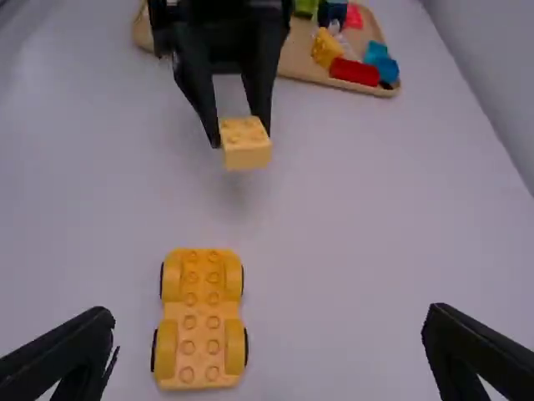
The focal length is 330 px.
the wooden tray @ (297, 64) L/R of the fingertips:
right
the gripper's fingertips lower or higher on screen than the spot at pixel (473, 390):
higher
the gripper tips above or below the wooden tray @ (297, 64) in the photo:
below
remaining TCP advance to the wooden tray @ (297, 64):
43.2 centimeters
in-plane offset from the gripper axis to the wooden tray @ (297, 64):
right: 3.9 centimeters, up: 4.9 centimeters
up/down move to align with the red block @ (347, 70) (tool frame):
up: 4.2 centimeters
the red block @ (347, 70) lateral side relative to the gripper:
right
